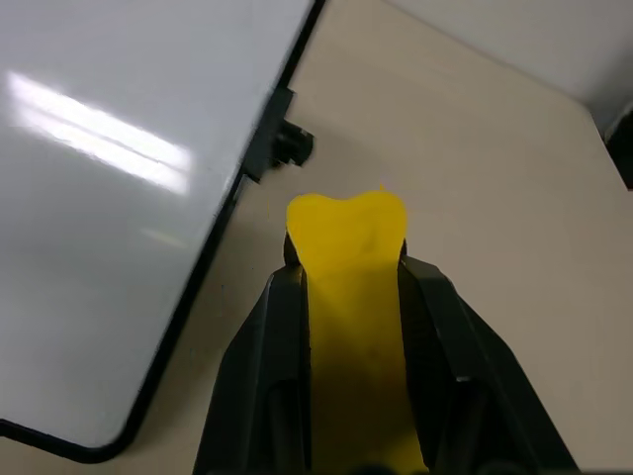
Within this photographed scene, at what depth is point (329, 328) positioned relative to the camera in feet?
0.286

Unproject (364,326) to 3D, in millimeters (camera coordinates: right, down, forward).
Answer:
(12, 20, 88)

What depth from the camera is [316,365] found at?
0.083 meters

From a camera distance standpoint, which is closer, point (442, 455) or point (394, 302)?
point (442, 455)

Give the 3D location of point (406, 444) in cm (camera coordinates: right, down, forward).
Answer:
(1.9, 4.1, 7.7)

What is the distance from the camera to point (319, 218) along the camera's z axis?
0.335ft

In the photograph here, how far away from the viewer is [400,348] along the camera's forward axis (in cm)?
8.5

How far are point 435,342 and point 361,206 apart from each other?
0.153 feet

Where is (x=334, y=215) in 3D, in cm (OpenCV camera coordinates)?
(0.6, -0.6, 10.3)

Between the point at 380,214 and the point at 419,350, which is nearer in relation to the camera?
the point at 419,350

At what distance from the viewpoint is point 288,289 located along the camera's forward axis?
8.0cm

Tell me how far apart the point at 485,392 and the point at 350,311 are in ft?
0.114

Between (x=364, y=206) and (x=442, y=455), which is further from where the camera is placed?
(x=364, y=206)

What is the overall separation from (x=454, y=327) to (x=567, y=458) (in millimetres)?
24

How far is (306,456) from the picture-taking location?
6.6 centimetres

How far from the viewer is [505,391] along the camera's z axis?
0.061 metres

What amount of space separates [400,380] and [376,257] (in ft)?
0.095

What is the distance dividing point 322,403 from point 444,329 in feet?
0.098

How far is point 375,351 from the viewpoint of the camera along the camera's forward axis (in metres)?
0.085

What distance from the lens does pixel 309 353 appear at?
7.8 centimetres
